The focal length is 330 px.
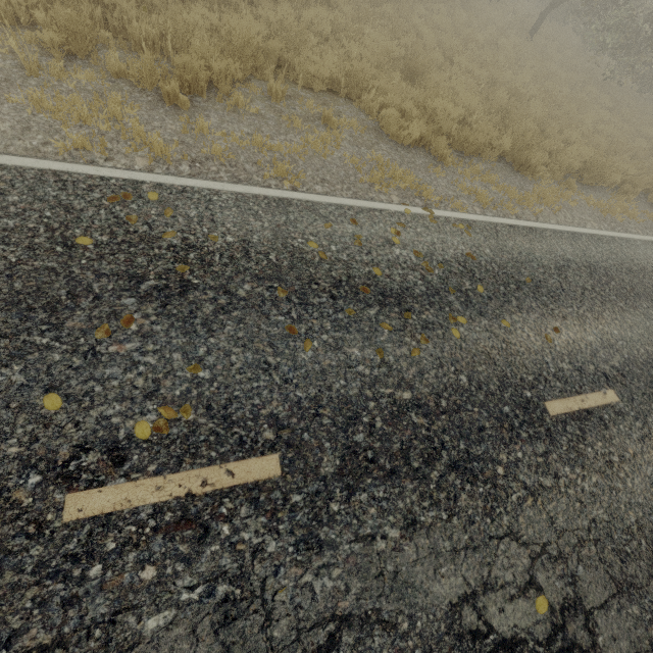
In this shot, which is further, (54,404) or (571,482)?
(571,482)

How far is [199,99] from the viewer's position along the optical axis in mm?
5508

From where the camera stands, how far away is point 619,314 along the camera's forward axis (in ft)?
19.5

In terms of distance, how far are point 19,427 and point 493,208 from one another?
7895 mm

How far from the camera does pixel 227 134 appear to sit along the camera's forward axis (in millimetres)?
5285

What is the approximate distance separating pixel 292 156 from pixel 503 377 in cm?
475

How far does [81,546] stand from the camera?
2162mm

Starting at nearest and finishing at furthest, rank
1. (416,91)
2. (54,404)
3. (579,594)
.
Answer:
(54,404), (579,594), (416,91)

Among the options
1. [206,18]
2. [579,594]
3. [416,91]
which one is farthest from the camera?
[416,91]

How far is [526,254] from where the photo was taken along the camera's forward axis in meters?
6.04

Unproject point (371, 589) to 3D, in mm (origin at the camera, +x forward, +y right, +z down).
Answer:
(2582, 359, 2078)

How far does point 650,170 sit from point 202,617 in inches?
681

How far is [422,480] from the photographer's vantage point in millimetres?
3156

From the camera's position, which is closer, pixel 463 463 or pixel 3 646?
pixel 3 646

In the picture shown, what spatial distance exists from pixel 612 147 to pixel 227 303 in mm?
14545

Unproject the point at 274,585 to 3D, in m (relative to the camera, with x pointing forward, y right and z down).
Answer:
(2.40, -0.38, 1.90)

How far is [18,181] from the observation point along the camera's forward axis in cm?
346

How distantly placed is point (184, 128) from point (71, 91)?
1543mm

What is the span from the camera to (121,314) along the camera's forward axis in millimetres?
3027

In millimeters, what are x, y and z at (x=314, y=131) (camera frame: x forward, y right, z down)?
(6145, -221, -3677)

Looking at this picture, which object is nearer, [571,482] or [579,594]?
[579,594]

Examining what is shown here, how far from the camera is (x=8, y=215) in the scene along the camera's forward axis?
3199 millimetres

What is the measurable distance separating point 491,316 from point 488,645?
3.59 meters
